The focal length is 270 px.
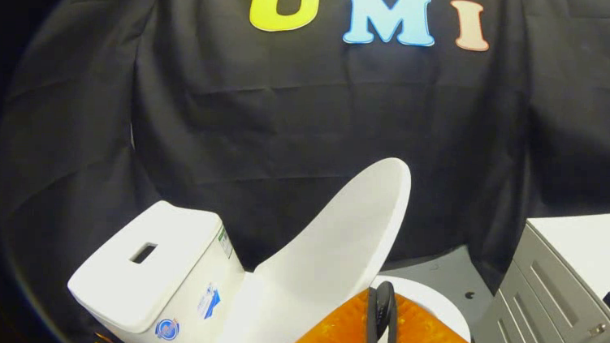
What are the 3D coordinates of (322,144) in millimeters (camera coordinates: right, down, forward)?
(65, -122, 1057)

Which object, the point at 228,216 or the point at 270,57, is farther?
the point at 228,216

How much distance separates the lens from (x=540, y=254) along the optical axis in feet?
1.155

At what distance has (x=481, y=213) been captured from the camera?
113.6 cm

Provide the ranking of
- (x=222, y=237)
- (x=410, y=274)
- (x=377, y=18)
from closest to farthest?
(x=222, y=237), (x=377, y=18), (x=410, y=274)

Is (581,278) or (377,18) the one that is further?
(377,18)

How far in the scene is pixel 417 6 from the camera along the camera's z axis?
86.2cm

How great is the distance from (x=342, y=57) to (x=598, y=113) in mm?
998

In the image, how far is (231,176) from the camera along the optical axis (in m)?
1.137

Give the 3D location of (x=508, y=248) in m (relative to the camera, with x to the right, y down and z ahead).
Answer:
(1.013, 0.466, 1.014)

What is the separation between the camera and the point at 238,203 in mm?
1172

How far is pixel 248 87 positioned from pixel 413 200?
2.989 ft

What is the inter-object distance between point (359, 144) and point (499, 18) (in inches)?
39.70

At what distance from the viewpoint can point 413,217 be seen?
115.2cm

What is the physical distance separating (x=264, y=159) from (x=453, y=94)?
0.856 metres

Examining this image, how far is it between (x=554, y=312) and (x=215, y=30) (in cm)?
147.8

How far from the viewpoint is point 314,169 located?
109.2cm

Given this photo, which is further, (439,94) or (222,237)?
(439,94)

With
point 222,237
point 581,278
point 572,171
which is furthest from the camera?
point 572,171

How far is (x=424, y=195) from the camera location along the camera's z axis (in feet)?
3.646

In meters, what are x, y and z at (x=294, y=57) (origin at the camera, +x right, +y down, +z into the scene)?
(-0.070, -0.506, 0.968)

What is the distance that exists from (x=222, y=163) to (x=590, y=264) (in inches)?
48.89

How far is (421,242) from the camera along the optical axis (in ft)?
3.963
